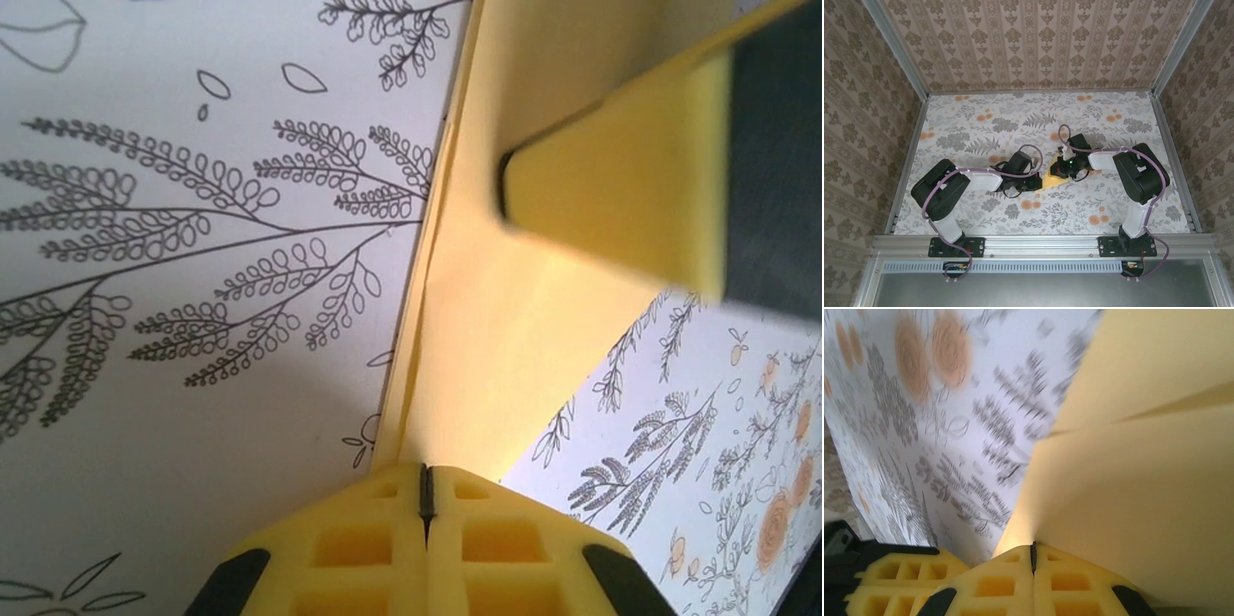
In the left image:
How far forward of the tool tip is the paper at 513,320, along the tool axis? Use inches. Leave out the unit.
1.0

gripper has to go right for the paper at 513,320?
Yes

